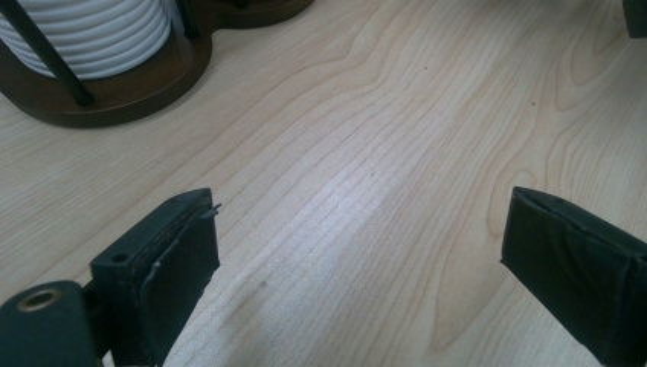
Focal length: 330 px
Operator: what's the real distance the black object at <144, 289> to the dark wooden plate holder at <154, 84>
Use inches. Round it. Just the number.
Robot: 5
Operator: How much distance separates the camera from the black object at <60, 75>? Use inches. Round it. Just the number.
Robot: 5
